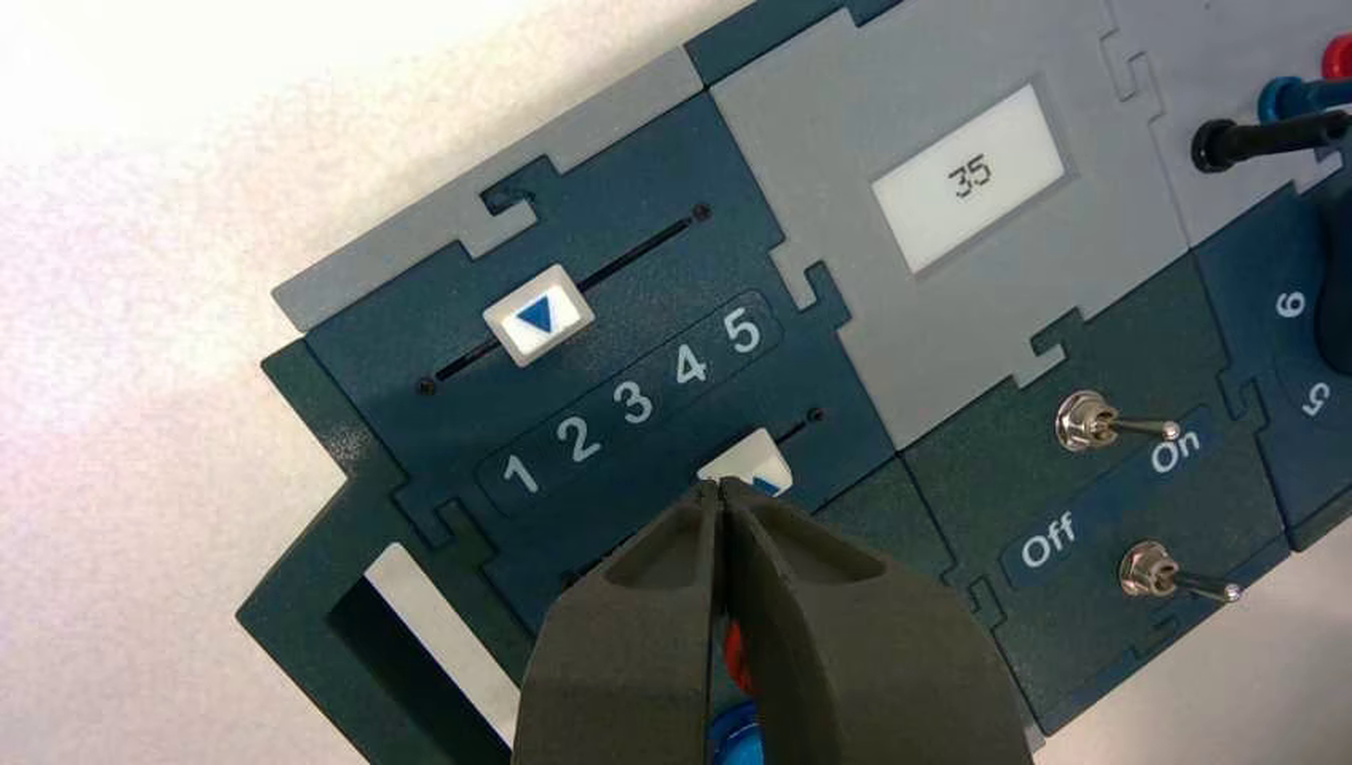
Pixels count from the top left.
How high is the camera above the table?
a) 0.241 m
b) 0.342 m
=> a
